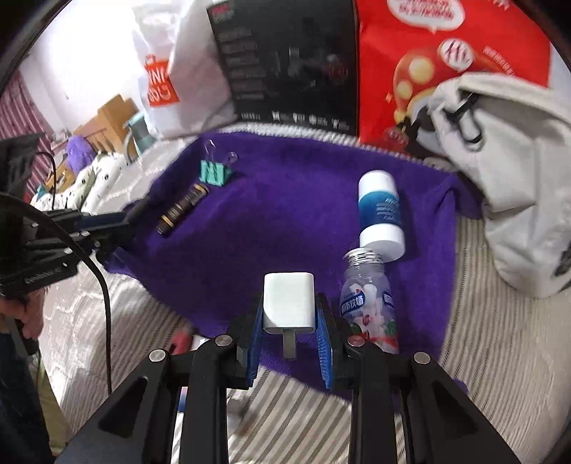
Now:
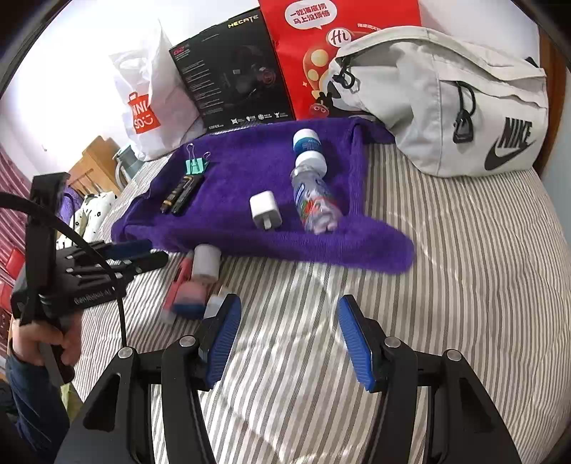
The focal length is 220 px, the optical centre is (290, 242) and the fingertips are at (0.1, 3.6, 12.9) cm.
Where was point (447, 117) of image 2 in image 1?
[560, 241]
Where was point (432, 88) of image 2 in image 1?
[568, 206]
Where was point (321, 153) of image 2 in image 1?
[400, 227]
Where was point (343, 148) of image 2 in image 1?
[422, 217]
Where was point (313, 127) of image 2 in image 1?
[389, 168]
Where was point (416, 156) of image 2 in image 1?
[503, 259]
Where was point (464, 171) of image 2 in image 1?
[543, 295]
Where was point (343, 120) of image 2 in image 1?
[432, 171]
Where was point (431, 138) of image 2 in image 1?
[536, 257]
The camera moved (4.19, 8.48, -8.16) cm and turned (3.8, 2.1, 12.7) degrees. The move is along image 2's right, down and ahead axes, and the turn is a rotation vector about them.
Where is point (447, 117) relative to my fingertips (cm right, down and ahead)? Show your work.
In image 1: (560, 241)
Lens distortion: too large to triangulate
Depth by eye ≈ 15.1 cm
Right of the camera ≈ 15.7 cm
Down from the camera ≈ -12.5 cm
Offset = (right, down, depth) - fingertips = (15.7, -12.5, 15.1) - (0.1, 3.6, 12.9) = (15.6, -16.1, 2.2) cm
Between the fingers? no
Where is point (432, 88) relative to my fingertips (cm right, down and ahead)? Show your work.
In image 1: (568, 206)
Lens distortion: too large to triangulate
Depth by eye ≈ 13.8 cm
Right of the camera ≈ 13.7 cm
Down from the camera ≈ -14.8 cm
Offset = (right, down, depth) - fingertips = (13.7, -14.8, 13.8) - (0.1, 3.6, 12.9) = (13.6, -18.4, 0.9) cm
Between the fingers? no
